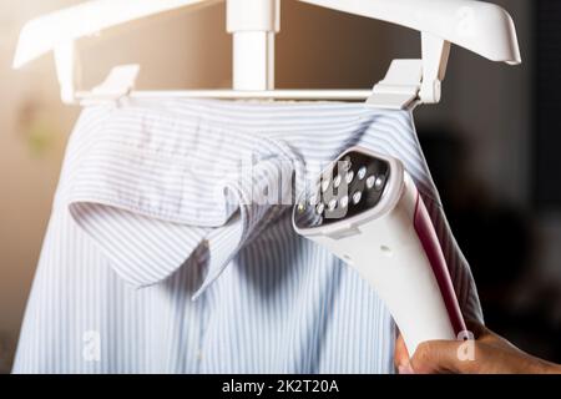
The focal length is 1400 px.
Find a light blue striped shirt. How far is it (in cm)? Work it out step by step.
Location: (212, 242)
Edge pixels: (36, 272), (440, 212)
Apparent size = √((440 − 36)² + (272 − 212)²) = 408 px
Actual size ≈ 37.7 cm
Distance = focal length × actual size / apparent size = 1400 × 37.7 / 408 = 129.4 cm
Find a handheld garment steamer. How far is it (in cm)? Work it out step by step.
Location: (385, 241)
Edge pixels: (330, 166), (453, 338)
Apparent size = √((453 − 330)² + (338 − 166)²) = 211 px
Actual size ≈ 17.1 cm
Distance = focal length × actual size / apparent size = 1400 × 17.1 / 211 = 113.5 cm
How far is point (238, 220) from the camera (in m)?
1.23
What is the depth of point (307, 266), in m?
1.29
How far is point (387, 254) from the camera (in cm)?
113.5
